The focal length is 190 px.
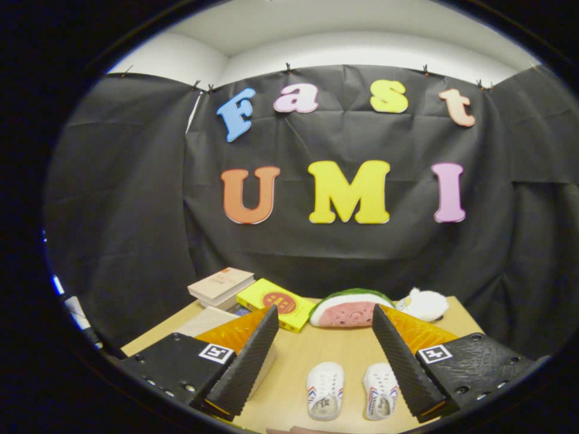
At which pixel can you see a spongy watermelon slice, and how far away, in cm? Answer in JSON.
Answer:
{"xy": [350, 308], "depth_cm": 49.9}

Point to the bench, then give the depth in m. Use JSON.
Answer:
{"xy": [308, 352], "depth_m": 0.420}

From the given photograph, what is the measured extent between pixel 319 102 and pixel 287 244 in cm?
76.1

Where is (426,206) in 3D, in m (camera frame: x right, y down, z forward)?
(0.524, -0.052, 0.616)

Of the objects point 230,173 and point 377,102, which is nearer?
point 377,102

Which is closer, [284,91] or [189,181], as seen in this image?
[284,91]

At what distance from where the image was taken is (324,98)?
738 millimetres

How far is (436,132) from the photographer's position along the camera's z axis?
22.40 inches

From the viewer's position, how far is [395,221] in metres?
0.670

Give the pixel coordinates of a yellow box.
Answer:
[278,304]

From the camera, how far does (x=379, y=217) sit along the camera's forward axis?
27.28 inches

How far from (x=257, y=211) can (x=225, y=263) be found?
0.378 m

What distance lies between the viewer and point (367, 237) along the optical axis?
28.16 inches

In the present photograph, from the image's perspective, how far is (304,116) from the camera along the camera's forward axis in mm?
777

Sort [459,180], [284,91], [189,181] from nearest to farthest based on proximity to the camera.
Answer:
[459,180]
[284,91]
[189,181]

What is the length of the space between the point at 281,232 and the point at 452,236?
2.442 feet

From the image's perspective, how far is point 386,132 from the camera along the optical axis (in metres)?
0.655

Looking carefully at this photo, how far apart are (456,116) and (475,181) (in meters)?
0.373

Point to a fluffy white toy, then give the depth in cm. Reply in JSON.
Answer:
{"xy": [423, 304], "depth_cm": 42.7}

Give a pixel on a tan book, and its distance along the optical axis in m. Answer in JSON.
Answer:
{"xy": [221, 284], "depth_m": 0.672}

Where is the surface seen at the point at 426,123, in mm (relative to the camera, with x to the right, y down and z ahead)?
(552, -479, 580)

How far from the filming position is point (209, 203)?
3.234 ft
